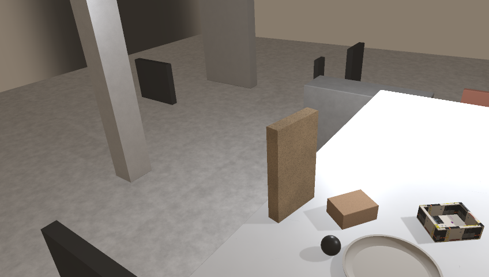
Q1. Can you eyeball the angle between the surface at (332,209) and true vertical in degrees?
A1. 0

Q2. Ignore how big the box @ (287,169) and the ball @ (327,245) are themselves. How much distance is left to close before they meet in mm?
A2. 114

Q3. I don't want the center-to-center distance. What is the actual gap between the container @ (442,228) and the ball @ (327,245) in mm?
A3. 198

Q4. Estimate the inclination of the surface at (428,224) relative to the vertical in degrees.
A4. 0

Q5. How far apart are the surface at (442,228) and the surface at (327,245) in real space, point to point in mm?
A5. 237

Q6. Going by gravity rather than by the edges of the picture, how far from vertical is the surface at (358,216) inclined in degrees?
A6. 0

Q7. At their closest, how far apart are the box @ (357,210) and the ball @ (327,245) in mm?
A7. 55

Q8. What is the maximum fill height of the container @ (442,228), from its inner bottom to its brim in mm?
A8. 29

